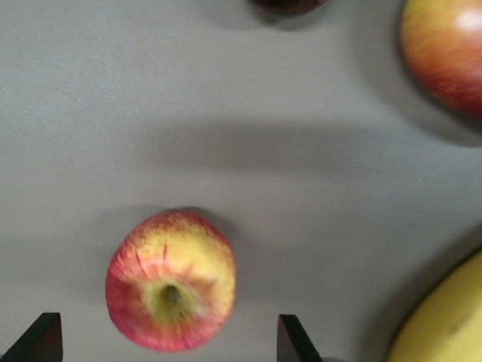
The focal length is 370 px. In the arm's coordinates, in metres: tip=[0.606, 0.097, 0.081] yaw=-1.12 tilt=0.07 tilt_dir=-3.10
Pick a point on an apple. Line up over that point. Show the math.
Apple: pixel (170, 280)
Going straight down, the gripper lands at: (173, 307)
Error right in the picture ≈ -0.001 m
Error up in the picture ≈ 0.016 m
Picture right, in the arm's axes = (cos(yaw), sin(yaw)) = (cos(-1.12), sin(-1.12)) = (0.436, -0.900)
Picture up, in the arm's axes = (-sin(yaw), cos(yaw)) = (0.900, 0.436)
Move = error right × picture right + error up × picture up = -0.001 × (0.436, -0.900) + 0.016 × (0.900, 0.436) = (0.014, 0.008) m
Goal = tip + move = (0.606, 0.097) + (0.014, 0.008) = (0.620, 0.105) m
Distance to move = √(0.014² + 0.008²) = 0.016 m
Lined up to begin with (within 0.02 m)? 0.016 < 0.02, so yes
